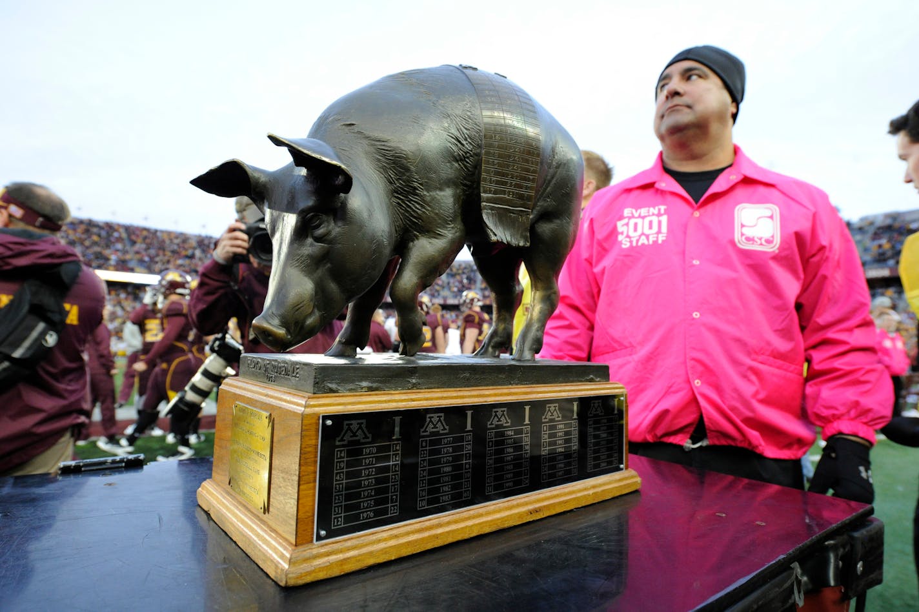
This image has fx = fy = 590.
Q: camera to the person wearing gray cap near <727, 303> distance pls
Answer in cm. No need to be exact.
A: 124 cm.
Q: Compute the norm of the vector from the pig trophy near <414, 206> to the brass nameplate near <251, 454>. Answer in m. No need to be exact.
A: 0.40 m.
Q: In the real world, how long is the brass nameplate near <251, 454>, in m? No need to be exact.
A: 0.13 m.
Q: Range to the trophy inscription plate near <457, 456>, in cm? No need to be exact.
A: 82 cm.
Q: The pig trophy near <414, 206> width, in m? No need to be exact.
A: 0.45 m.
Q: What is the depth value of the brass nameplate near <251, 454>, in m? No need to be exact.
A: 0.79 m.
